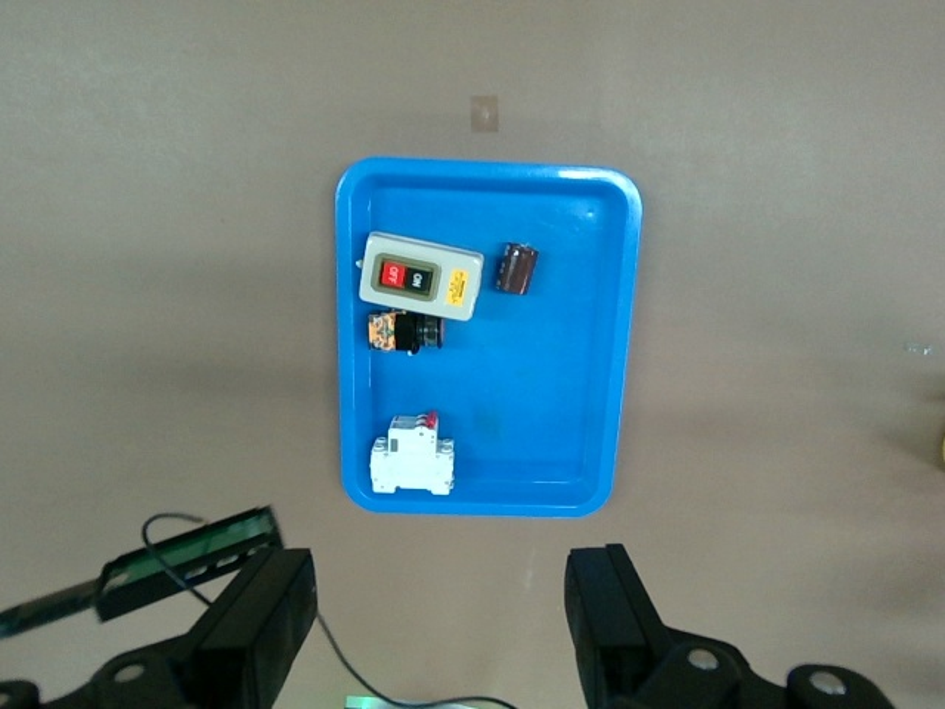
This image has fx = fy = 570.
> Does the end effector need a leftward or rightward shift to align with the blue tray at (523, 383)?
right
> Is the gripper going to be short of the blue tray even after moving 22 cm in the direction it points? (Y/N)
Y
